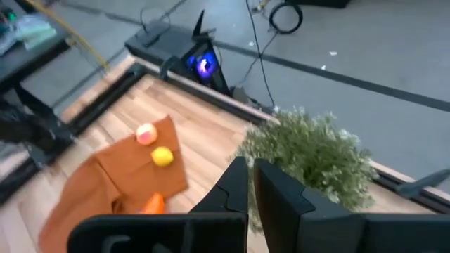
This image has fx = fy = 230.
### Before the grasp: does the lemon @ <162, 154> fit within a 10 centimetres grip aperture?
yes

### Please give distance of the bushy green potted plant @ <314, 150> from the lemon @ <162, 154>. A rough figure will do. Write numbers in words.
thirty-six centimetres

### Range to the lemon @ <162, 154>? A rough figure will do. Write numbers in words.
fifty-three centimetres

